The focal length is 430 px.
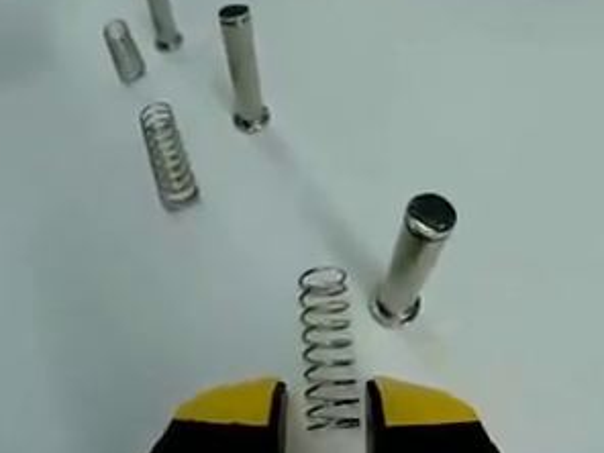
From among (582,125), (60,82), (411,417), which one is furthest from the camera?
(60,82)

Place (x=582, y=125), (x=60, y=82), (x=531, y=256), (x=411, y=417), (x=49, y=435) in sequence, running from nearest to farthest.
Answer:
(x=411, y=417) < (x=49, y=435) < (x=531, y=256) < (x=582, y=125) < (x=60, y=82)

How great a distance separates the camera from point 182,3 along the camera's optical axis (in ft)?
0.86

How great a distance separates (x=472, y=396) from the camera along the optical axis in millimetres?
124

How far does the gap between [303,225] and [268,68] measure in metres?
0.10

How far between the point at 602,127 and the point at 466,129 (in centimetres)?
8.6

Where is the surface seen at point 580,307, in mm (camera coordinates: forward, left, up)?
(136, -104, -32)

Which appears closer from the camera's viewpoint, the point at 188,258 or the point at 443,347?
the point at 443,347

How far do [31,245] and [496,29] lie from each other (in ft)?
0.94

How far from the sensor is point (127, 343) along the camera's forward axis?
13.8cm

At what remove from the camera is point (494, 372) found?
12.7cm

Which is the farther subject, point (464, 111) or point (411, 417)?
point (464, 111)

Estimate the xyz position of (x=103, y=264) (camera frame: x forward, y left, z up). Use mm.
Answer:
(155, 77, -16)

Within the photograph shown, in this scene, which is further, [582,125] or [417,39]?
[417,39]

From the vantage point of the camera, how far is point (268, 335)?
0.14m

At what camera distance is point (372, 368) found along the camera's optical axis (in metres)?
0.13

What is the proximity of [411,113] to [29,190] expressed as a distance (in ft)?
0.61

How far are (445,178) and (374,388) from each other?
0.10 metres

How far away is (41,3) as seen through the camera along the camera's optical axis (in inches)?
11.49

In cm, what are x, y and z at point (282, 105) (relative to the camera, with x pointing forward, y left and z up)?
(19.8, 0.9, 5.7)

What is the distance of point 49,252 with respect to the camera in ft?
0.52

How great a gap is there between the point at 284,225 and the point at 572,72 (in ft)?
0.65

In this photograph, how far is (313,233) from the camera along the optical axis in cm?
15.9
